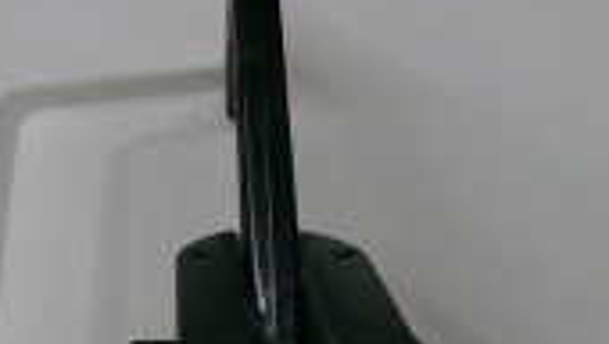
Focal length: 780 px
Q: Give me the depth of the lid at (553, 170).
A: 15.4 centimeters
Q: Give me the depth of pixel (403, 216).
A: 14.9 centimeters
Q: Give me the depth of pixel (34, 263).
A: 15.8 centimeters
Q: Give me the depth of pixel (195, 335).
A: 7.8 centimeters
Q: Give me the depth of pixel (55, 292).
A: 15.5 centimeters
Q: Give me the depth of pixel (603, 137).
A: 15.9 centimeters
